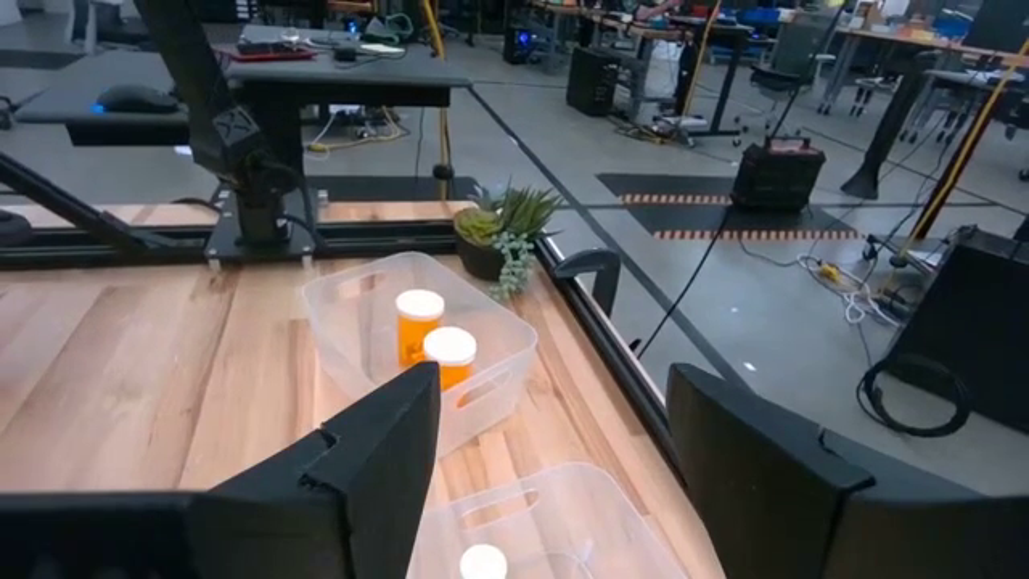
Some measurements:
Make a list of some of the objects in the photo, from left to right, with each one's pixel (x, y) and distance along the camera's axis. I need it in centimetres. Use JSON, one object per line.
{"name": "clear plastic bin", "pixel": [351, 312], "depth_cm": 54.7}
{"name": "orange pill bottle", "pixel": [420, 312], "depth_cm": 48.6}
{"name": "orange pill bottle", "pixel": [454, 349], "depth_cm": 44.1}
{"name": "potted succulent plant", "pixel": [496, 238], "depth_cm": 64.5}
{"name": "black computer case", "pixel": [515, 52], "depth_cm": 603.4}
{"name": "clear plastic bin", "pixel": [569, 520], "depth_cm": 38.5}
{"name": "black computer case", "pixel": [592, 74], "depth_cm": 479.3}
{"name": "black office chair", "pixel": [798, 58], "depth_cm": 457.0}
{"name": "black office chair", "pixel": [1012, 111], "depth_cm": 212.3}

